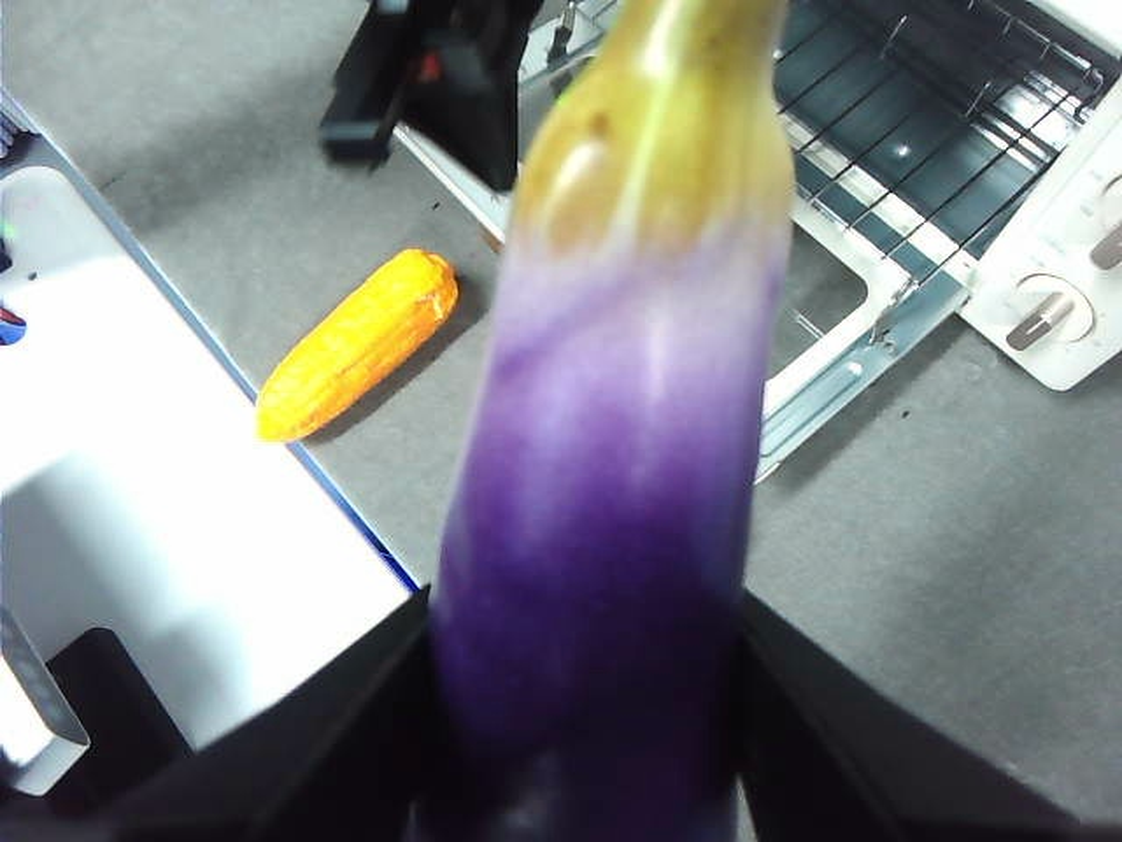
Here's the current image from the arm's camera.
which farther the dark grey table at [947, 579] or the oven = the dark grey table
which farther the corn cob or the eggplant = the corn cob
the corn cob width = 4 cm
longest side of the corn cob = 14 cm
